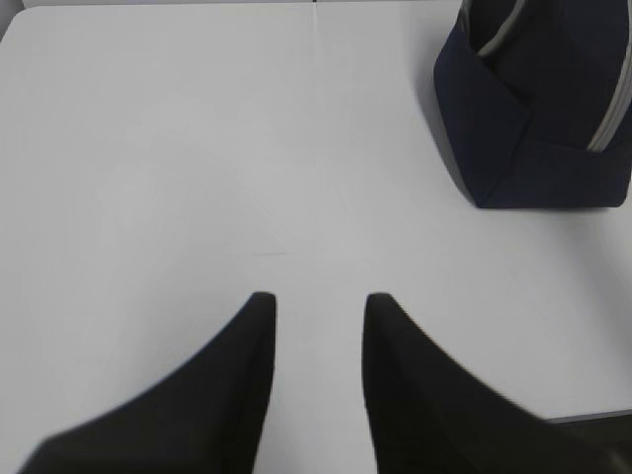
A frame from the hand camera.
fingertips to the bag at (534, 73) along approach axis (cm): 29.5
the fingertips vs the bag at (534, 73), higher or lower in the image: lower
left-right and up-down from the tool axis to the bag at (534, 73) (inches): right: 6.5, up: 1.7
